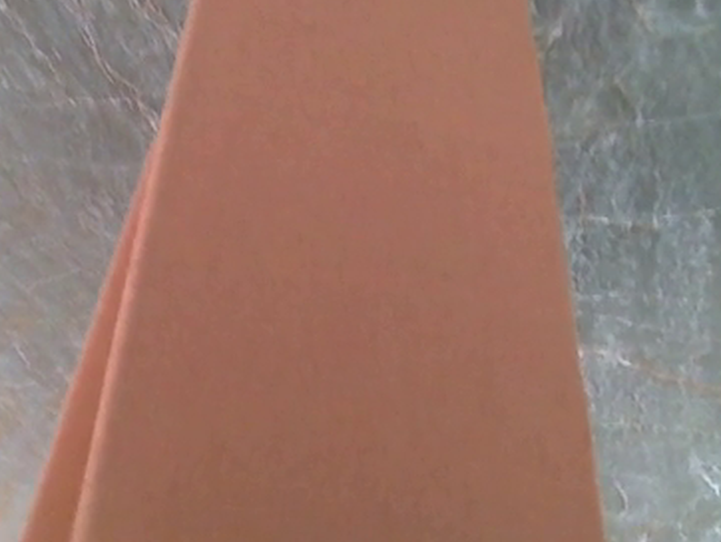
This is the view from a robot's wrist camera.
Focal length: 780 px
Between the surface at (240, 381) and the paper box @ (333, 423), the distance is 0.8 cm.
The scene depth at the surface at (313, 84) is 8.2 cm.
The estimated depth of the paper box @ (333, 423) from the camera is 6.4 cm.
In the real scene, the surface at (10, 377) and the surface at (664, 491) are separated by 23.7 cm, point to point.
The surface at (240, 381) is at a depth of 6.4 cm.
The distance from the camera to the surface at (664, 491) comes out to 19.5 cm.
